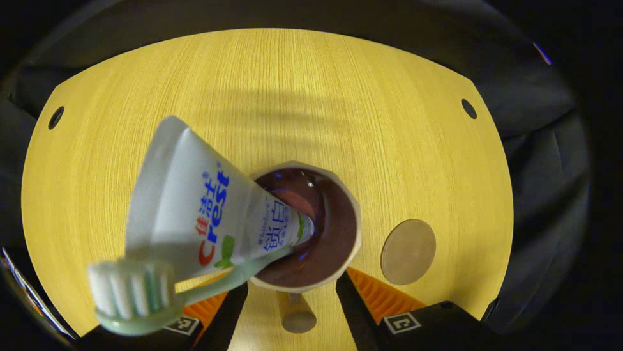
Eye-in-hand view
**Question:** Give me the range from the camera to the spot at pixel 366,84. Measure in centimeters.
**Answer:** 28.3 cm.

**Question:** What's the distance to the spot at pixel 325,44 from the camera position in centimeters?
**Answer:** 28.9 cm.

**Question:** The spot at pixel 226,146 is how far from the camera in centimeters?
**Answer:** 21.7 cm.

